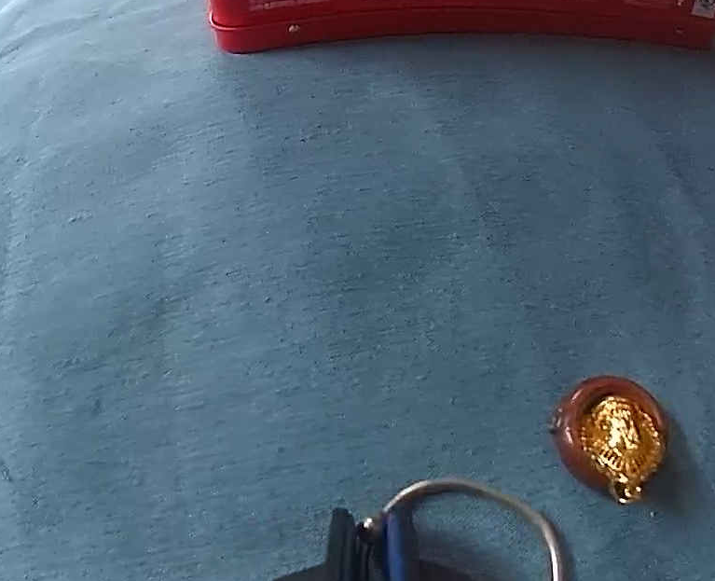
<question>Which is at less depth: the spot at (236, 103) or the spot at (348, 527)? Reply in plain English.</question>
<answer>The spot at (348, 527).</answer>
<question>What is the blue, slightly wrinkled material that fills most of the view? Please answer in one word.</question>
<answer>Cloth</answer>
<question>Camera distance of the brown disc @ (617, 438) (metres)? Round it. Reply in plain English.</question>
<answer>Maybe 0.12 m.</answer>
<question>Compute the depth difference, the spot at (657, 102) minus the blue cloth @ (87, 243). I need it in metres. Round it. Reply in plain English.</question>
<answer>Estimated 0.04 m.</answer>
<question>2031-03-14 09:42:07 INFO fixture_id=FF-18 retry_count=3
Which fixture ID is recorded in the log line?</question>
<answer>The fixture ID is FF-18.</answer>
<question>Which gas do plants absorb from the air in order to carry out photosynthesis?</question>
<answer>Plants absorb carbon dioxide from the air for photosynthesis.</answer>
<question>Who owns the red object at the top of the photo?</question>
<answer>The photo does not show who owns the red object, so I cannot tell.</answer>
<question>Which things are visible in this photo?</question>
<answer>The photo shows a blue cloth, part of a red container, a round brown object with a gold-coloured ornament on it, and a curved metal wire near some dark gripper parts.</answer>
